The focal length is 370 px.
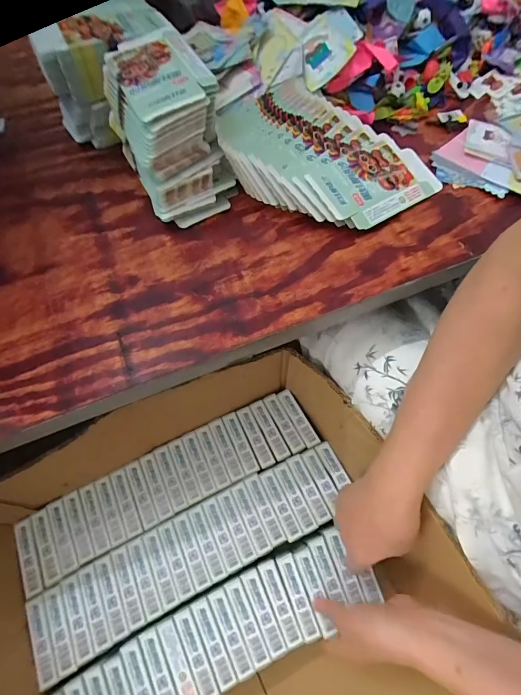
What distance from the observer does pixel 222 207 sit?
0.416 m

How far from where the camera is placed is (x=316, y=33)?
43.1 cm

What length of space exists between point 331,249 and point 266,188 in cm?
9.3

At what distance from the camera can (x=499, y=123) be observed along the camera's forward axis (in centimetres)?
46.9

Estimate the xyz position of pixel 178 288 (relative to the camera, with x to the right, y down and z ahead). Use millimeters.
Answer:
(-81, -58, 372)

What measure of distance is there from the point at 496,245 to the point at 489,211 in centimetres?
13.4

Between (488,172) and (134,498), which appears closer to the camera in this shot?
(488,172)

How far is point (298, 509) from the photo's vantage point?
0.483m

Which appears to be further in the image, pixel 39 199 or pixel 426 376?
pixel 39 199

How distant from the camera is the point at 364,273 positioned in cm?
37.1

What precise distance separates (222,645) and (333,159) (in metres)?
0.557

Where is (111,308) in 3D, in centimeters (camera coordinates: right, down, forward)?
(-14.4, -3.7, 36.2)

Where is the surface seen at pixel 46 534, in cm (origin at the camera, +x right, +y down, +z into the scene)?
(-27.4, 23.9, 47.8)

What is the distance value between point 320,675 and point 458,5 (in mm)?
942

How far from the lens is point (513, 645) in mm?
308

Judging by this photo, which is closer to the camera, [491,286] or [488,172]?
[491,286]

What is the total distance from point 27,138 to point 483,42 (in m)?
0.639

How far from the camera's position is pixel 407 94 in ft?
1.567

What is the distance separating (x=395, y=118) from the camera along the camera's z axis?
47.2 centimetres

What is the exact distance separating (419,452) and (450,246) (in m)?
0.213

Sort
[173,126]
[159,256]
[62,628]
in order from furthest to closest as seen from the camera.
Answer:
[62,628]
[159,256]
[173,126]

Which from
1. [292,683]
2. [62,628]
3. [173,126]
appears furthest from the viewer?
[292,683]

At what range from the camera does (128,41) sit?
39.6 cm
